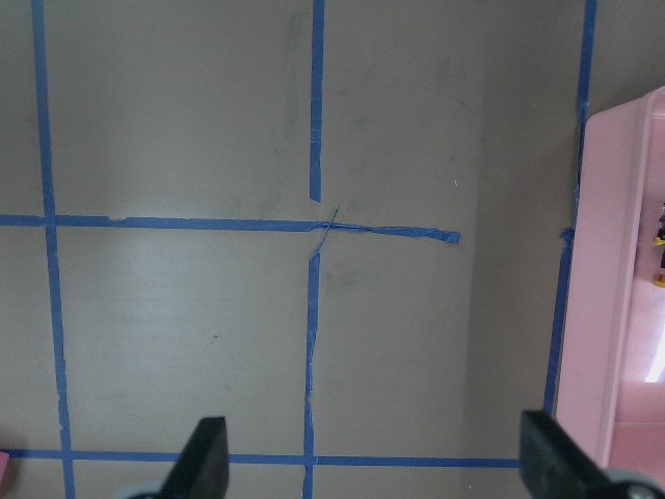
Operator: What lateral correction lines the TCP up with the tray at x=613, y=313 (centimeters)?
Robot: right by 20.1
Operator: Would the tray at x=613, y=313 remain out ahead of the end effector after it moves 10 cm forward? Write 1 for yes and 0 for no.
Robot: 1
